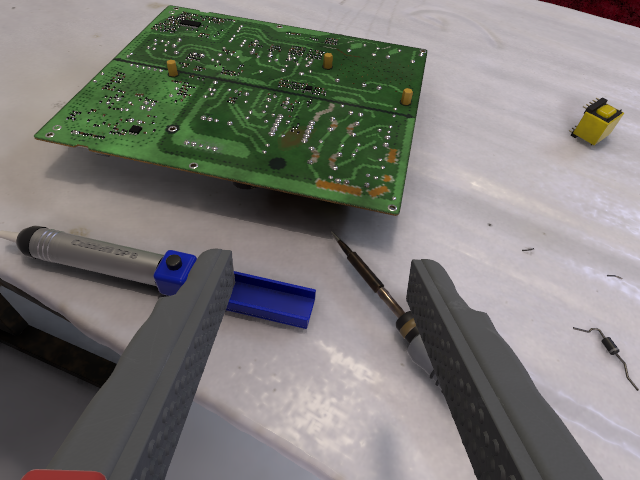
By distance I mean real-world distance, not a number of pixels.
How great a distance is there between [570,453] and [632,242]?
0.939 ft

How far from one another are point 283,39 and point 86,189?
0.210m

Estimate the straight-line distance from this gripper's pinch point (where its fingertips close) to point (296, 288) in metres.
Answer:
0.094

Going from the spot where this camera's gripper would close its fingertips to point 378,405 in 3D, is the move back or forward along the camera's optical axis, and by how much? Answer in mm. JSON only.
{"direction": "forward", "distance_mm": 63}

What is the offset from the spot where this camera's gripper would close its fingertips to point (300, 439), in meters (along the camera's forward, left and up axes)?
(0.050, 0.010, -0.083)

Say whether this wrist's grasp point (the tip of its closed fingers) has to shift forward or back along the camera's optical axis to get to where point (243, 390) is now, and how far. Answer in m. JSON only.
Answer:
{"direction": "forward", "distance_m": 0.063}

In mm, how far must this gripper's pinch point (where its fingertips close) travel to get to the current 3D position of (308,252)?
122

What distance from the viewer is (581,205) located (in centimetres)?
33.1

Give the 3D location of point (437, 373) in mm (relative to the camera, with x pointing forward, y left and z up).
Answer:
(126, -33, -37)

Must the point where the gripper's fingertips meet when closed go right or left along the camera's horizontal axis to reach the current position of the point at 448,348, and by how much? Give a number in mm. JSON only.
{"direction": "right", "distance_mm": 33}

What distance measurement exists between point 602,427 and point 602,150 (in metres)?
0.239

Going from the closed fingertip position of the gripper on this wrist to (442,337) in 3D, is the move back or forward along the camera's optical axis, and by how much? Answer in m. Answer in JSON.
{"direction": "back", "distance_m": 0.043}

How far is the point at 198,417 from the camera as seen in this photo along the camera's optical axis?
0.662 meters

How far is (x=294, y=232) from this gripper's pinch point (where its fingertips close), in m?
0.134

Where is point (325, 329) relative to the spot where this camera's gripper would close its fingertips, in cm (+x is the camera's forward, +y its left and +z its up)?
(8.8, -0.3, -3.7)

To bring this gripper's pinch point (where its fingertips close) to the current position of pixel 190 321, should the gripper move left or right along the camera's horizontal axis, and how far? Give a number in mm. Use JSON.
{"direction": "left", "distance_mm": 34}

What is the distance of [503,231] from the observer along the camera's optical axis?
1.018ft

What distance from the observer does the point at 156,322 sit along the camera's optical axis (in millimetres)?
115

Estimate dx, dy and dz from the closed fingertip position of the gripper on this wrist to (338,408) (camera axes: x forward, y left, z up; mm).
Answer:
(60, -9, -72)

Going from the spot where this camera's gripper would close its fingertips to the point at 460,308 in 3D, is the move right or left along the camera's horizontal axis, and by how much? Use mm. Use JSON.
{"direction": "right", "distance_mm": 40}
